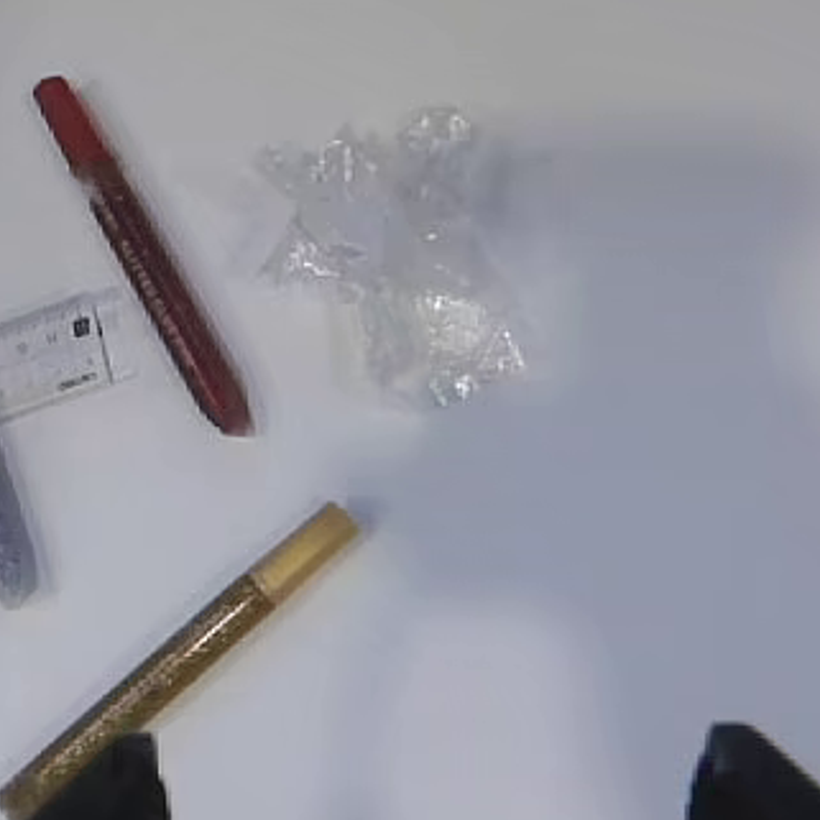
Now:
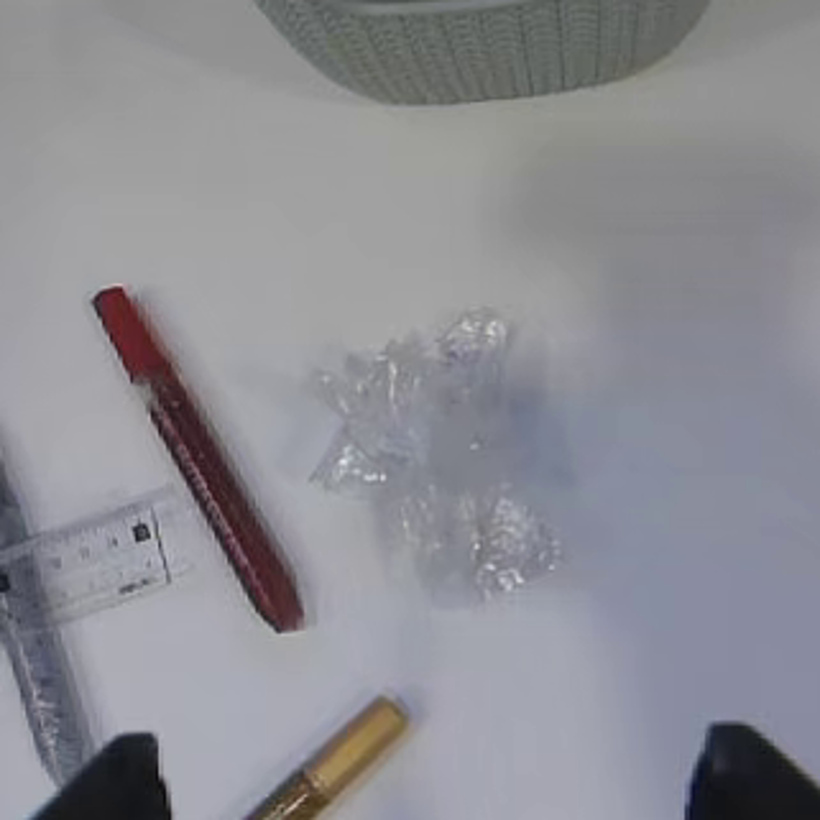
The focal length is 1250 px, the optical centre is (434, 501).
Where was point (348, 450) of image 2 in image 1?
[300, 242]
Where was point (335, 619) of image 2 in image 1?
[284, 423]
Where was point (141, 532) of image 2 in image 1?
[82, 327]
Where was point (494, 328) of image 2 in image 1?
[456, 123]
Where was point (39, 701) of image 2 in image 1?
out of view
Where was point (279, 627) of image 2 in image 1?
[226, 430]
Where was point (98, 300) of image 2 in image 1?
[38, 90]
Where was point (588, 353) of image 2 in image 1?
[552, 151]
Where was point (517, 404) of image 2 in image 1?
[476, 203]
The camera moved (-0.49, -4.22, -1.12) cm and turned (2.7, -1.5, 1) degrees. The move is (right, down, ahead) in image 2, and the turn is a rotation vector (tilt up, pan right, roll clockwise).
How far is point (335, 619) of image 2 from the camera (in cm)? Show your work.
Same point in image 1: (284, 423)
Lens distortion: small
Corrected for the turn = (284, 423) rotated by (-2.7, 1.5, -1) degrees = (317, 484)
Shift in y = 484 - 619 = -135 px
Pixels from centre = 484 - 501 = -17 px
Depth = (focal length · move down - pixels from centre · move ahead) / shift = (1250 · (-4.22) - (-17) · (-1.12)) / (-135) = (-5275 - 19.04) / (-135) = -5294.04 / (-135) = 39.2 cm
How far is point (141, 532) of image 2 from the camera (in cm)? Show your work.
Same point in image 1: (82, 327)
Lens distortion: small
Corrected for the turn = (82, 327) rotated by (-2.7, 1.5, -1) degrees = (116, 393)
Shift in y = 393 - 532 = -139 px
Pixels from centre = 393 - 501 = -108 px
Depth = (focal length · move down - pixels from centre · move ahead) / shift = (1250 · (-4.22) - (-108) · (-1.12)) / (-139) = (-5275 - 120.96) / (-139) = -5395.96 / (-139) = 38.8 cm
